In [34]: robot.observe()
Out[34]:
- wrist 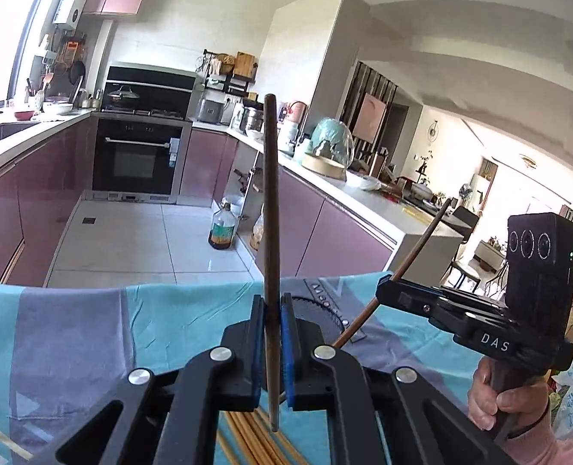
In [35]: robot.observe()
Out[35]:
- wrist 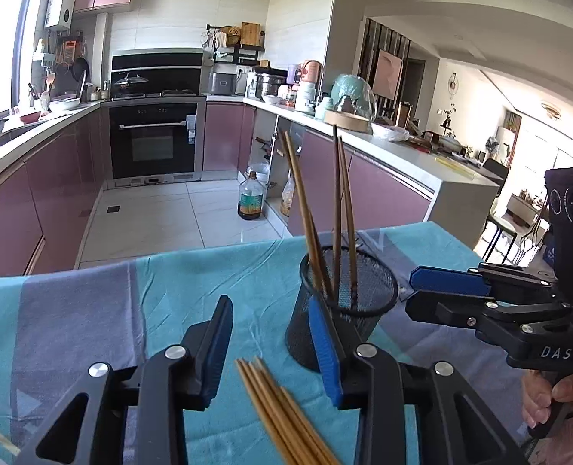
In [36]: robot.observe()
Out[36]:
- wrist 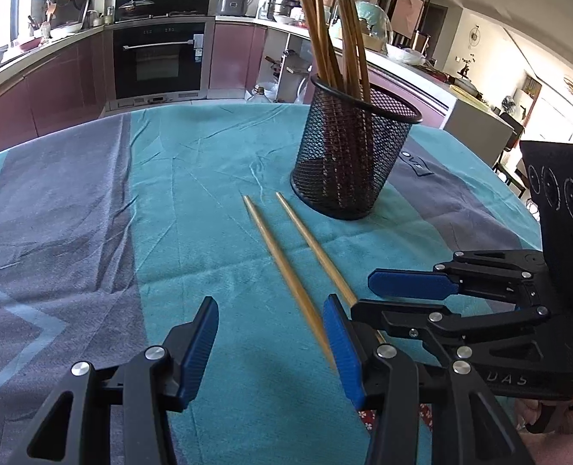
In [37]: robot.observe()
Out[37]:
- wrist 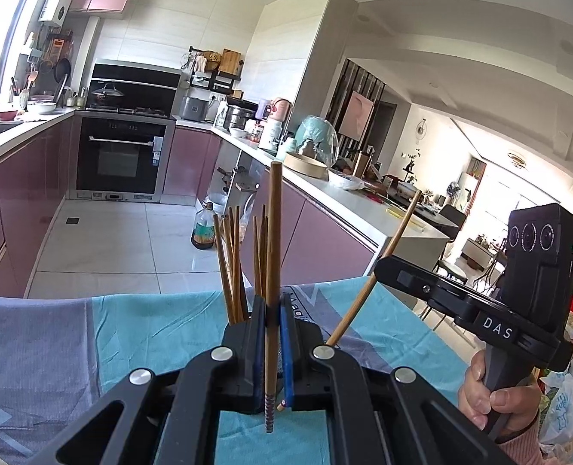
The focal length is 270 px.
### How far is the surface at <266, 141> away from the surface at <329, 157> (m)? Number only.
0.44

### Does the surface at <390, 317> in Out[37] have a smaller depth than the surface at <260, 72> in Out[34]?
yes

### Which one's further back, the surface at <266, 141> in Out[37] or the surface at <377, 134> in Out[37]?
surface at <377, 134> in Out[37]

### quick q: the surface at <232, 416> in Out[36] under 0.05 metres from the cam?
no

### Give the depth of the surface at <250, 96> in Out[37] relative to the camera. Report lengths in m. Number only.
2.26

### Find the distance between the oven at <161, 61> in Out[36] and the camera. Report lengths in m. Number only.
1.64

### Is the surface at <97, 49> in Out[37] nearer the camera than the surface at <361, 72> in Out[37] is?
yes

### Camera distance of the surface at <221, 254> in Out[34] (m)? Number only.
1.84

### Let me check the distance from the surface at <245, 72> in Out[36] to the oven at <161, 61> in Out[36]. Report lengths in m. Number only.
0.76

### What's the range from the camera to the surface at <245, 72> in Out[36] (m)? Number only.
2.01

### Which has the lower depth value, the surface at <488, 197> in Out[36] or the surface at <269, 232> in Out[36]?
surface at <269, 232> in Out[36]

